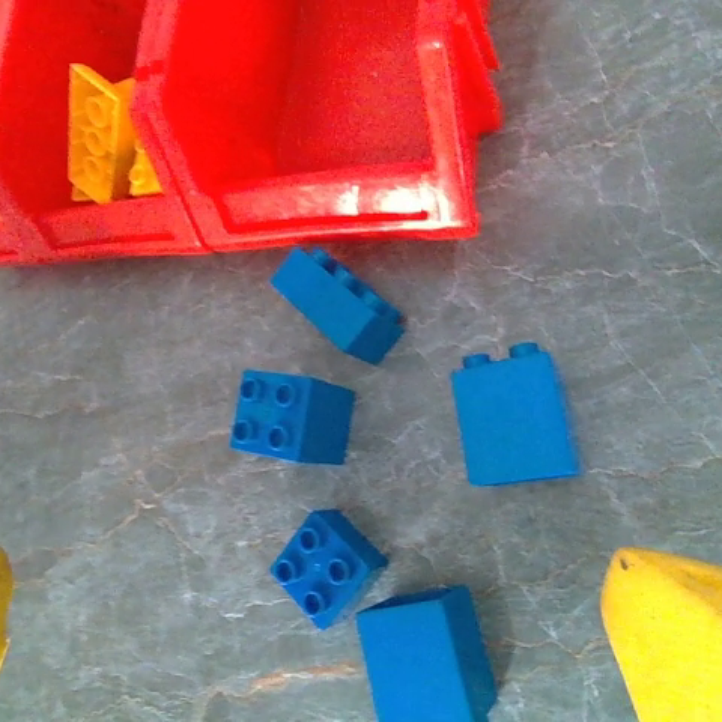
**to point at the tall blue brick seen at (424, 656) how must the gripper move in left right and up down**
Right by 37 millimeters / down by 94 millimeters

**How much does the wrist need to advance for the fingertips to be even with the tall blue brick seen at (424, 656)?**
56 millimeters

